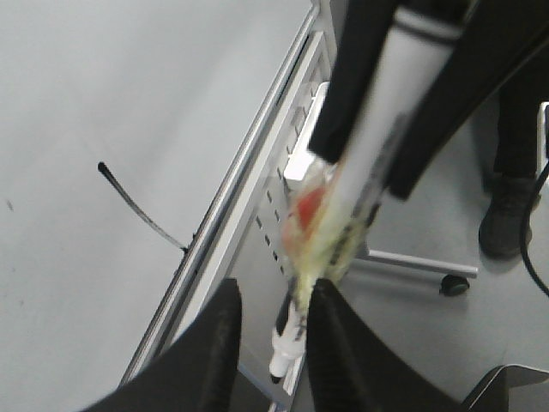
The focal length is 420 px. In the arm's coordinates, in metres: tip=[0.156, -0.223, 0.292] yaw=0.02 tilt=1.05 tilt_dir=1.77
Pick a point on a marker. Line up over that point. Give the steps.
Marker: pixel (382, 128)
Spot straight below the gripper: (299, 345)
Gap right in the image ≈ 0.036 m
Gap up in the image ≈ 0.028 m
Image right, in the arm's axes = (cos(yaw), sin(yaw)) = (cos(0.02), sin(0.02)) = (1.000, 0.020)
Image up, in the arm's axes = (-sin(yaw), cos(yaw)) = (-0.020, 1.000)
Move = gap right × image right + gap up × image up = 0.036 × (1.000, 0.020) + 0.028 × (-0.020, 1.000) = (0.035, 0.029) m
New position = tip + move = (0.156, -0.223) + (0.035, 0.029) = (0.191, -0.194) m
Distance to move = √(0.035² + 0.029²) = 0.045 m
Lined up before the move (within 0.02 m)? 0.045 ≥ 0.02, so no
